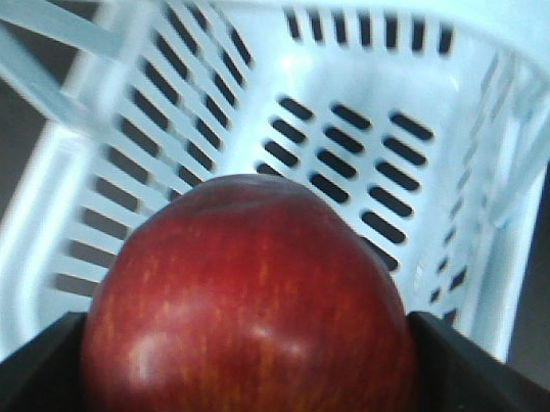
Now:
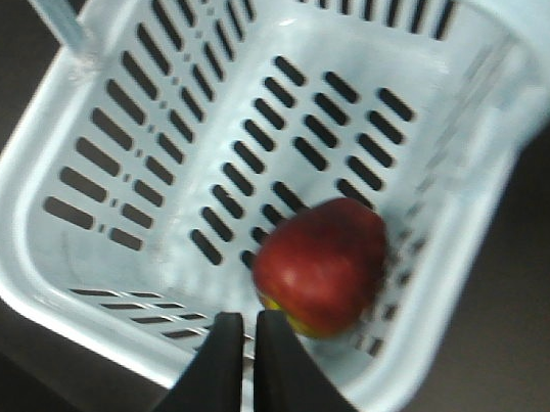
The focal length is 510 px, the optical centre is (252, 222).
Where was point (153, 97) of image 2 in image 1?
[158, 156]
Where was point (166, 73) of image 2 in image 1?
[168, 130]
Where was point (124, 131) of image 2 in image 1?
[129, 193]
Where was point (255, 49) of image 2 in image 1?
[257, 93]
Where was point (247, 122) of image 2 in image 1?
[260, 165]
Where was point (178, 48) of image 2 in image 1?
[177, 104]
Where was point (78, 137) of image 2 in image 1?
[81, 208]
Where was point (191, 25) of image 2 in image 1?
[187, 79]
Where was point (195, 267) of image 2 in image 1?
hidden
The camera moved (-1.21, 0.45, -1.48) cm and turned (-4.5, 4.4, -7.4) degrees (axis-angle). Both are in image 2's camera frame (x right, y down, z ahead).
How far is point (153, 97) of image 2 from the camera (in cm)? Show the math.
In image 1: (158, 156)
Lens distortion: small
With the camera's turn undone = (158, 156) rotated by (4.5, -4.4, 7.4) degrees = (128, 99)
Disparity in x = 128 - 153 = -25 px
Pixels from centre = 128 - 252 = -124 px
Depth = (focal length * move right - pixels from centre * move ahead) / disparity = (510 * (-1.21) - (-124) * (-1.48)) / (-25) = (-617.1 - 183.52) / (-25) = -800.62 / (-25) = 32.0 cm
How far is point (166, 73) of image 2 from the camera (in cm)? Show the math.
In image 1: (168, 130)
Lens distortion: small
With the camera's turn undone = (168, 130) rotated by (4.5, -4.4, 7.4) degrees = (141, 73)
Disparity in x = 141 - 166 = -25 px
Pixels from centre = 141 - 252 = -111 px
Depth = (focal length * move right - pixels from centre * move ahead) / disparity = (510 * (-1.21) - (-111) * (-1.48)) / (-25) = (-617.1 - 164.28) / (-25) = -781.38 / (-25) = 31.3 cm
